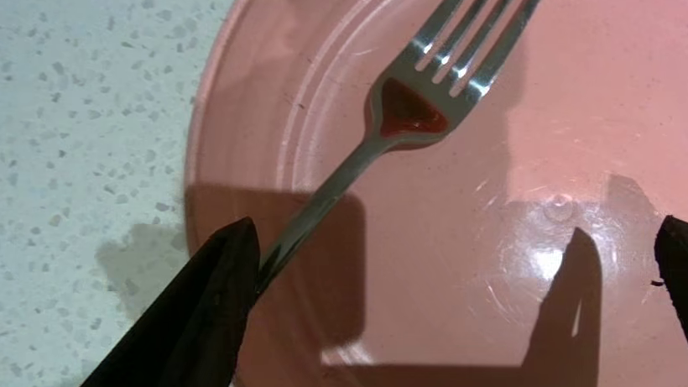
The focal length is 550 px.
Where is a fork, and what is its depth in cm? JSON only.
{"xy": [426, 91], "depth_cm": 15.1}
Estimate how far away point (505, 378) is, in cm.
15.8
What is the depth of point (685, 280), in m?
0.114
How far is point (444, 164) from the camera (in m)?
0.156
